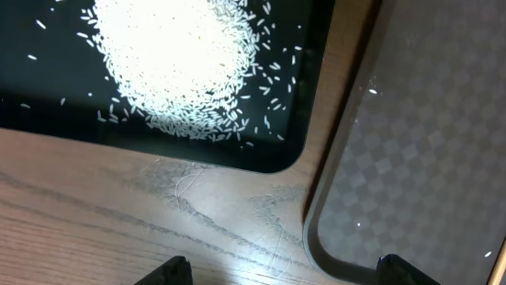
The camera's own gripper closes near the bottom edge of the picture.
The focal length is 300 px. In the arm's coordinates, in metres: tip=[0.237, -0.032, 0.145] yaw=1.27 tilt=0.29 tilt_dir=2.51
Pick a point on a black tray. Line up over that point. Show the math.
Black tray: at (66, 74)
Going straight down, the gripper lands at: (264, 178)
Error right in the picture: about -0.146 m
Error up in the picture: about 0.075 m
Picture right, in the arm's axes = (cos(yaw), sin(yaw)) = (cos(1.27), sin(1.27)) = (0.296, 0.955)
Picture up, in the arm's axes = (-sin(yaw), cos(yaw)) = (-0.955, 0.296)
Move = error right * picture right + error up * picture up = -0.146 * (0.296, 0.955) + 0.075 * (-0.955, 0.296) = (-0.115, -0.117) m
Goal = tip + move = (0.237, -0.032) + (-0.115, -0.117) = (0.122, -0.149) m
Length of the move = sqrt((-0.115)^2 + (-0.117)^2) = 0.164 m
Lined up to begin with (within 0.02 m)? 0.164 >= 0.02, so no
